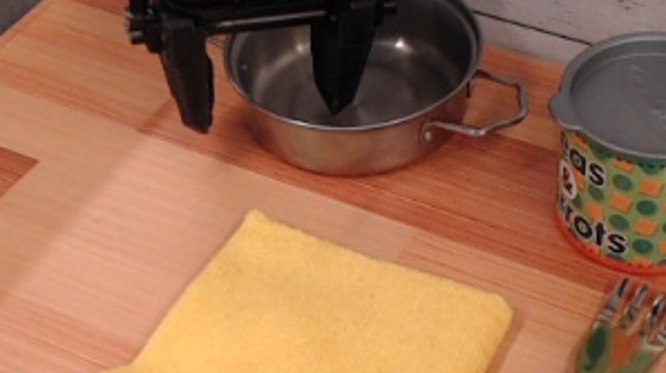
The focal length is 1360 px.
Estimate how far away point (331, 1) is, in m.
0.50
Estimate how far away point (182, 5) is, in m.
0.48
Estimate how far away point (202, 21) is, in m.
0.48
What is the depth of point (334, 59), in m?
0.51
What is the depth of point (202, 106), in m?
0.50
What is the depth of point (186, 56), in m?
0.48
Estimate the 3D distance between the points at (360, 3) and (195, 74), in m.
0.07
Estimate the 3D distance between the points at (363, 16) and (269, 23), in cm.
3.4
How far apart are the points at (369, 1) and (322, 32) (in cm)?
3.2
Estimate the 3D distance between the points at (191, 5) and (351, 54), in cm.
6.2
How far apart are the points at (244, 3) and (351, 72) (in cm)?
4.9
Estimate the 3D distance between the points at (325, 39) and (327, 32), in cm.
0.3
